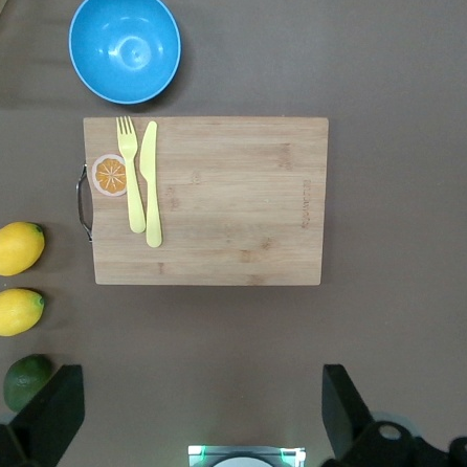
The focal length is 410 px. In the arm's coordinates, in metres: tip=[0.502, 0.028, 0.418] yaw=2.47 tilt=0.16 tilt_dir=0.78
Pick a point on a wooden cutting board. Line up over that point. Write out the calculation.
Wooden cutting board: pixel (226, 205)
Going straight down, the gripper lands at: (227, 191)
Gap right in the image ≈ -0.001 m
Gap up in the image ≈ -0.019 m
Image right, in the arm's axes = (cos(yaw), sin(yaw)) = (cos(2.47), sin(2.47)) = (-0.783, 0.622)
Image up, in the arm's axes = (-sin(yaw), cos(yaw)) = (-0.622, -0.783)
Move = gap right × image right + gap up × image up = -0.001 × (-0.783, 0.622) + (-0.019) × (-0.622, -0.783) = (0.013, 0.014) m
Goal = tip + move = (0.502, 0.028) + (0.013, 0.014) = (0.515, 0.042) m
Distance to move = √(0.013² + 0.014²) = 0.019 m
Lined up before the move (within 0.02 m)? 0.019 < 0.02, so yes
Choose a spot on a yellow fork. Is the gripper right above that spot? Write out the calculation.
Yellow fork: pixel (130, 179)
Going straight down, the gripper lands at: (227, 191)
Gap right in the image ≈ -0.130 m
Gap up in the image ≈ 0.021 m
Image right, in the arm's axes = (cos(yaw), sin(yaw)) = (cos(2.47), sin(2.47)) = (-0.783, 0.622)
Image up, in the arm's axes = (-sin(yaw), cos(yaw)) = (-0.622, -0.783)
Move = gap right × image right + gap up × image up = -0.130 × (-0.783, 0.622) + 0.021 × (-0.622, -0.783) = (0.089, -0.097) m
Goal = tip + move = (0.502, 0.028) + (0.089, -0.097) = (0.591, -0.069) m
Distance to move = √(0.089² + (-0.097)²) = 0.132 m
Lined up (within 0.02 m)? 0.132 ≥ 0.02, so no
